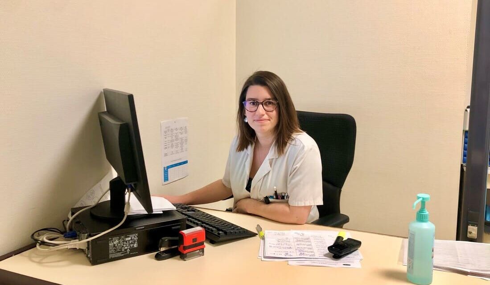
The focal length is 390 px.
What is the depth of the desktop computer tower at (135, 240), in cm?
124.6
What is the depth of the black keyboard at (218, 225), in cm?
141.2
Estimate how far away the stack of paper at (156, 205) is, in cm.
139.3
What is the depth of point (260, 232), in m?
1.397
